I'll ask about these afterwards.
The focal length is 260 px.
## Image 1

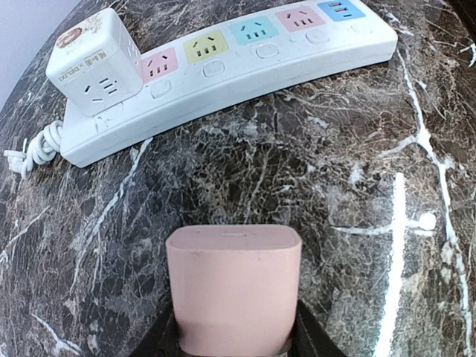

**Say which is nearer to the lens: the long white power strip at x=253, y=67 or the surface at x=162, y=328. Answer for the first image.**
the surface at x=162, y=328

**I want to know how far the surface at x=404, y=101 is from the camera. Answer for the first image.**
around 16.5 centimetres

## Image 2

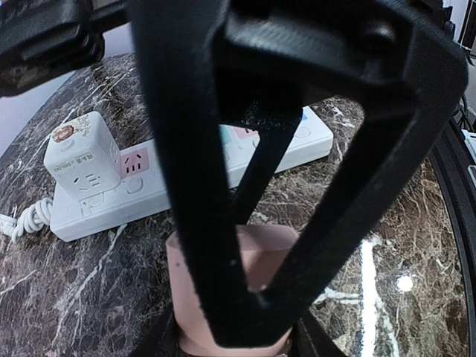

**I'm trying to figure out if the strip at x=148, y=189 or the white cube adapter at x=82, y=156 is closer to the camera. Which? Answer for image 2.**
the white cube adapter

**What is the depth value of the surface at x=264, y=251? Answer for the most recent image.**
around 6.9 centimetres

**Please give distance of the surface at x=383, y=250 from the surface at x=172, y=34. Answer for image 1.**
around 28.8 centimetres

